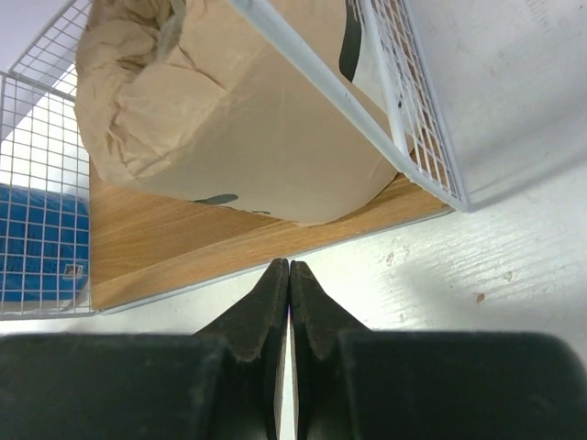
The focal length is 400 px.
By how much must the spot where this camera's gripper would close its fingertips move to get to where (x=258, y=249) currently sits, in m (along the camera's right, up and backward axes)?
(-0.019, 0.000, -0.089)

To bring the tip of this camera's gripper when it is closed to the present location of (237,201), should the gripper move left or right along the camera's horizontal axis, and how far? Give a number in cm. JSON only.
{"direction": "left", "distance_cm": 2.0}

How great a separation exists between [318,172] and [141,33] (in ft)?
0.264

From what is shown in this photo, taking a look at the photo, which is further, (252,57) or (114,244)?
(114,244)

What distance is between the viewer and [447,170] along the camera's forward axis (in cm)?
18.4

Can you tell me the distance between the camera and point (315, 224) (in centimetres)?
21.0

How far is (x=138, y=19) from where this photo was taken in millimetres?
144

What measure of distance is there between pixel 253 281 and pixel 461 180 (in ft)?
0.442

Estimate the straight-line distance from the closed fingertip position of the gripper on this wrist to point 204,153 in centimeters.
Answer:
5.5

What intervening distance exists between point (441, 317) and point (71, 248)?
11.83 inches

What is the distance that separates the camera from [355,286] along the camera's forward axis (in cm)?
21.1

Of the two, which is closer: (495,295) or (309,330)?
(309,330)

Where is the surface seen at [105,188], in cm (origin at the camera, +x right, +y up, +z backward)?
(-16.1, 2.7, -34.0)

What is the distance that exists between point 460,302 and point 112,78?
168 mm

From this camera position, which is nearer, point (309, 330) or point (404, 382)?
point (404, 382)

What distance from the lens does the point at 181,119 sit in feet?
0.363

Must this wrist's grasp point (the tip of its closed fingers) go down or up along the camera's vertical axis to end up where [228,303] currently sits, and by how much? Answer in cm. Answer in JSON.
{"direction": "down", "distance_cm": 3.7}

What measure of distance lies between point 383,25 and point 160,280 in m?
0.218

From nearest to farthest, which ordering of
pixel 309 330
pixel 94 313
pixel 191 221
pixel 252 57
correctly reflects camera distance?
pixel 309 330 < pixel 252 57 < pixel 191 221 < pixel 94 313

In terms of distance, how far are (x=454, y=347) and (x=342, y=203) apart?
15.6 centimetres

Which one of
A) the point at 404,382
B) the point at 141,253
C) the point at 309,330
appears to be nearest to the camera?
the point at 404,382

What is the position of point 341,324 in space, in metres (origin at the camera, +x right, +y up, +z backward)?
(0.011, -0.023, -0.086)

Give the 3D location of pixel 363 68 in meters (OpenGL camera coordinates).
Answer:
(0.023, 0.050, -0.131)

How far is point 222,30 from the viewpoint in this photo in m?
0.105

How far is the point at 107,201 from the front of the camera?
0.335 m

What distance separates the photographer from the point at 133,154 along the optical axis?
11.7 cm

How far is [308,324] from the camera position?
85 mm
